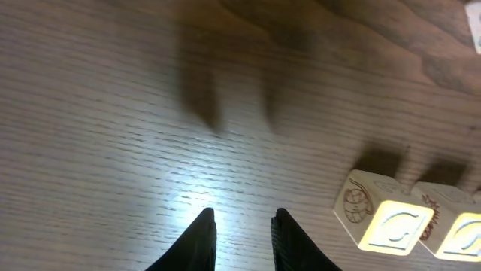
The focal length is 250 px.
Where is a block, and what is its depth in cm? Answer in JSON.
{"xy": [383, 215], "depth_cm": 11.5}
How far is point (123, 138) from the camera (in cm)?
12.0
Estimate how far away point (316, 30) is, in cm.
11.2
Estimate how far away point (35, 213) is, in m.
0.129
